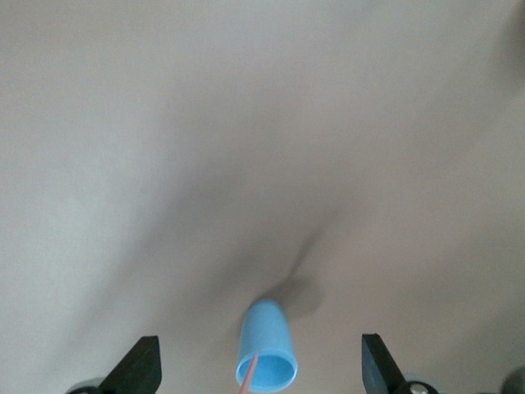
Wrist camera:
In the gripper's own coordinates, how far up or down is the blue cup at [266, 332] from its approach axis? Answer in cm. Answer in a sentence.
The TCP, moving up or down in the gripper's frame to center on the blue cup at [266, 332], needs to go 12.8 centimetres down.

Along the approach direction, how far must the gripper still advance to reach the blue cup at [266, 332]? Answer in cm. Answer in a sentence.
For the fingertips to be even with the blue cup at [266, 332], the arm must advance 27.1 centimetres.

